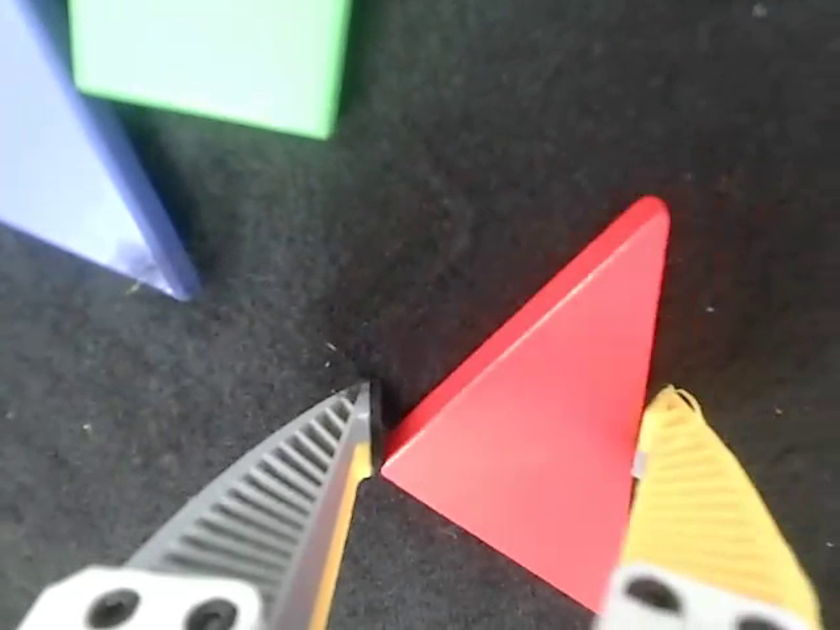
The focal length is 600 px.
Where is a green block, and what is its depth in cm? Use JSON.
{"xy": [250, 62], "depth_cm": 7.8}
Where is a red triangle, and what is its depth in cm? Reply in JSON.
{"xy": [517, 449], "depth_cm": 11.3}
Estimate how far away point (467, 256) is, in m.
0.10
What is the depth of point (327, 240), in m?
0.10
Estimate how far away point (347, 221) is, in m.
0.10
